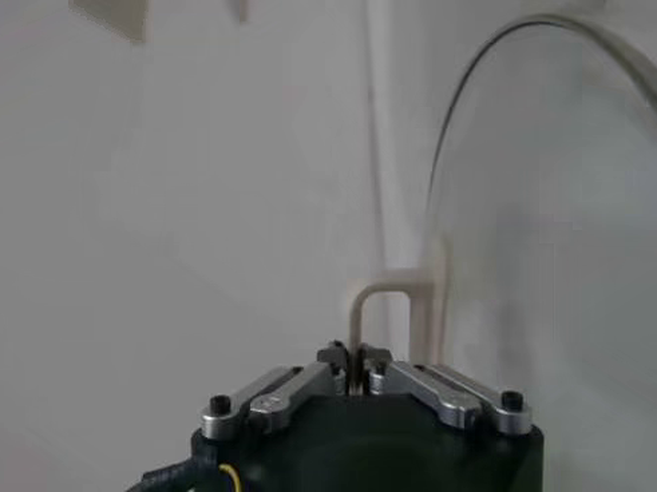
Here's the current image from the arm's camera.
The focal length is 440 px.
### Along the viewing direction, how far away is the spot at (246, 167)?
0.555 m.

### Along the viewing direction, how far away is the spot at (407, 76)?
0.386 m.

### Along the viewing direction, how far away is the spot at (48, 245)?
0.552 m.

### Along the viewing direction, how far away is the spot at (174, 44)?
0.523 m.

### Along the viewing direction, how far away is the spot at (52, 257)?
0.555 m.

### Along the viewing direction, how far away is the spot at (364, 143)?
0.560 m.

